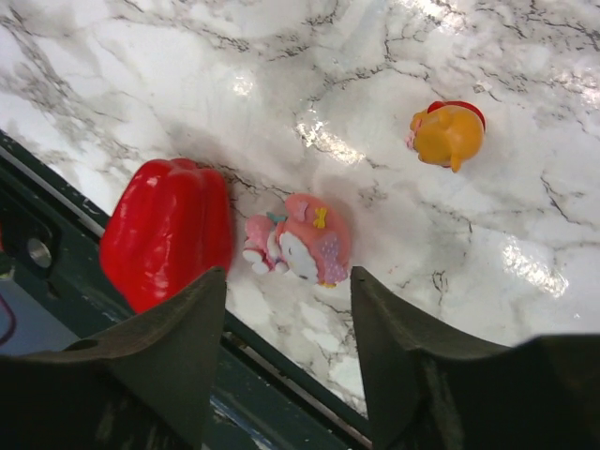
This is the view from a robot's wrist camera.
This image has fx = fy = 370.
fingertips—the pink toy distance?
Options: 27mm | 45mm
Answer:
45mm
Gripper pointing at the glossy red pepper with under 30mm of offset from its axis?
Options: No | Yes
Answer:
No
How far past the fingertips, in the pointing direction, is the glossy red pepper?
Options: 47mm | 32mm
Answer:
47mm
